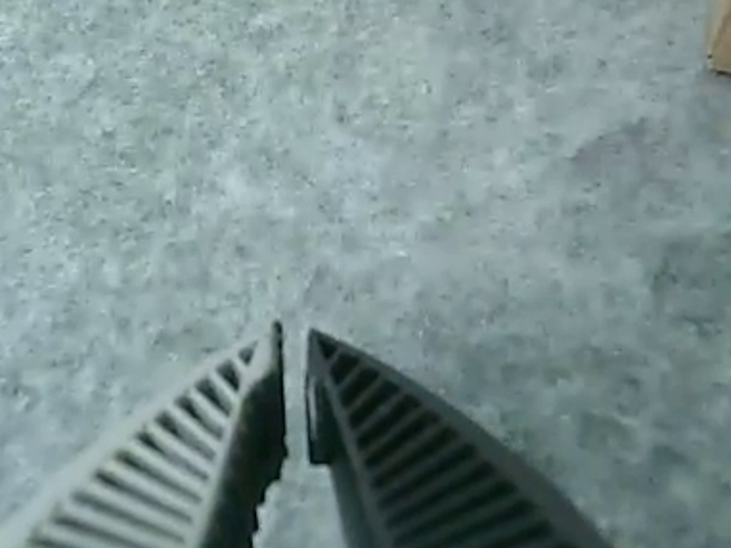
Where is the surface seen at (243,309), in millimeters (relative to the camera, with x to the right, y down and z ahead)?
(-26, 8, 189)

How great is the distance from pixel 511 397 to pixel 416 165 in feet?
0.179

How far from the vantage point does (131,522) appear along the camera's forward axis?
92 mm

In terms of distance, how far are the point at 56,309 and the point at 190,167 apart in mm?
43

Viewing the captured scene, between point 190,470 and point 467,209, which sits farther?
point 467,209

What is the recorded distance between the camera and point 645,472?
0.176 meters

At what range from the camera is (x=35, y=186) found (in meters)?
0.198

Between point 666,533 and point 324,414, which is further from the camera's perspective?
point 666,533

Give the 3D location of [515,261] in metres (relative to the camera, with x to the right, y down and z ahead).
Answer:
(0.033, -0.003, 0.189)

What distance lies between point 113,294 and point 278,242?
0.125ft

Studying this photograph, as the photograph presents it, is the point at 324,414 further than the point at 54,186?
No

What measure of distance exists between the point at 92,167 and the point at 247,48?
1.82 inches

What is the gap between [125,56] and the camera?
0.208 meters

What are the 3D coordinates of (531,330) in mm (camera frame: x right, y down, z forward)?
(35, 12, 185)

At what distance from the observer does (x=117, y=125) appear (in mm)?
202

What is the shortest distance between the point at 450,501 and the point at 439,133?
117 millimetres

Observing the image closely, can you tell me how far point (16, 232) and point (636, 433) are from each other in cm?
14.0

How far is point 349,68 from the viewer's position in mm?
202

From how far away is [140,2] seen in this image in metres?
0.212

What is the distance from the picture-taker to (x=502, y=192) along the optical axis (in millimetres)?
192

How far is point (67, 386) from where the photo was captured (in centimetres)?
18.9
